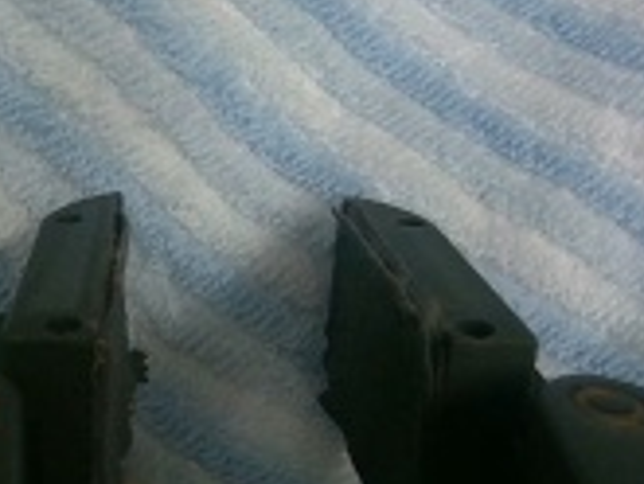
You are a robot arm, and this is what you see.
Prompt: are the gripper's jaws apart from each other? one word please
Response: yes

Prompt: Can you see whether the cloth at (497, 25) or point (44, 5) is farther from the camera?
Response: The cloth at (497, 25).

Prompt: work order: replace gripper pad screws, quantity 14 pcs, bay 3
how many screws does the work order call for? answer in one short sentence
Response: it calls for 14 pcs.

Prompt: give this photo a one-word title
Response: stripes

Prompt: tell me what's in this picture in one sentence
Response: two dark gripper jaws are held open over a soft fabric with wavy blue and white stripes.

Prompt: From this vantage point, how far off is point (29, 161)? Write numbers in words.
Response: Ten centimetres.

